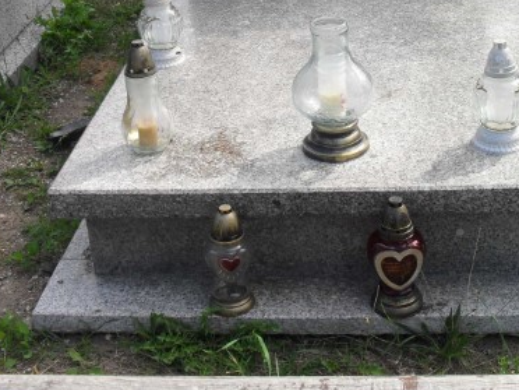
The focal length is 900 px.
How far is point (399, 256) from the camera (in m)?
1.839
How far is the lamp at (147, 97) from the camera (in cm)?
212.5
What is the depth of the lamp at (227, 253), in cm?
196.7
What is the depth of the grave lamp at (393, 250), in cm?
189.7
